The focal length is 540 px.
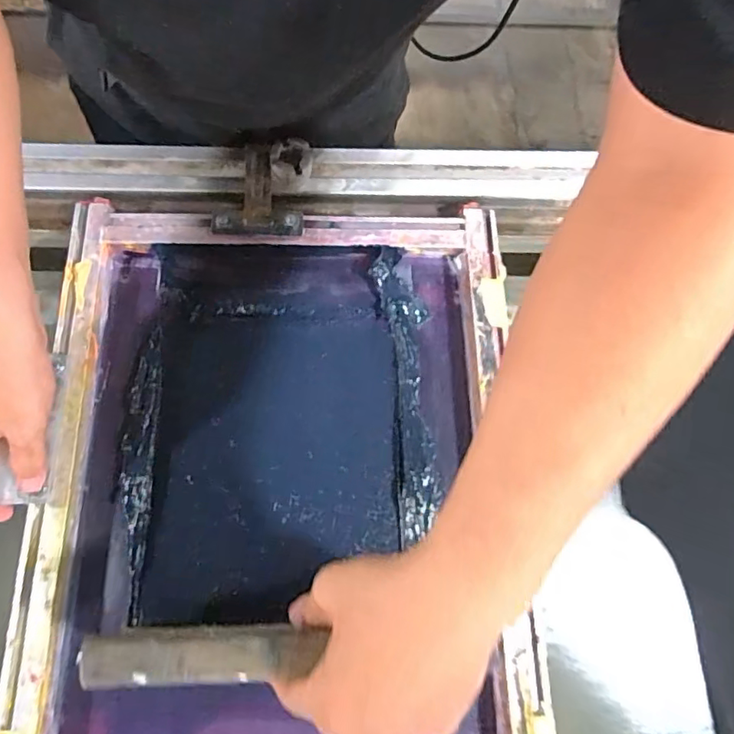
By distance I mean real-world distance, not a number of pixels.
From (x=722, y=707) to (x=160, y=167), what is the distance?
26.28 inches

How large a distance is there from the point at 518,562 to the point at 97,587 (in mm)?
344

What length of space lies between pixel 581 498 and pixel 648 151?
0.495 ft

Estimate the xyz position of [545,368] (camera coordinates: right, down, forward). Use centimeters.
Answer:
(7.8, -0.2, 25.6)

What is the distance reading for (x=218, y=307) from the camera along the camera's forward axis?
0.488 m

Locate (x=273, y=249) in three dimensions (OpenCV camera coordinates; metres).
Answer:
(-0.093, -0.117, 0.504)

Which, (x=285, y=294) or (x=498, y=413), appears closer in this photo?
(x=498, y=413)

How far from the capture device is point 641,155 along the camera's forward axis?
0.754ft

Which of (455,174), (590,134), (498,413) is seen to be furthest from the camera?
(590,134)

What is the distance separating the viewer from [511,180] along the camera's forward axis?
21.53 inches

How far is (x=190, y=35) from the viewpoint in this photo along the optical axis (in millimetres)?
309

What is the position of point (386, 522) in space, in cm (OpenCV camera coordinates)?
(1.2, 12.4, 47.3)

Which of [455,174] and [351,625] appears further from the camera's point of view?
[455,174]

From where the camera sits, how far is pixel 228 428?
18.76 inches

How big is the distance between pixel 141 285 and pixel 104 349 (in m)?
0.068

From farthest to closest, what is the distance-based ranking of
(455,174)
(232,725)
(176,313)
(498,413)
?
(455,174) → (176,313) → (232,725) → (498,413)

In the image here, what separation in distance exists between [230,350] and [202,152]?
7.79 inches

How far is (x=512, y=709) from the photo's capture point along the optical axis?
0.450 m

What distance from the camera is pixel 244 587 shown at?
0.444 m

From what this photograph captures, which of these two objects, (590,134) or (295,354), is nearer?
(295,354)

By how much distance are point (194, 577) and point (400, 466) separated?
7.46 inches

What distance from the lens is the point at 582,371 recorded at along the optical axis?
0.247 meters

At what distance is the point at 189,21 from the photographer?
29.4 cm
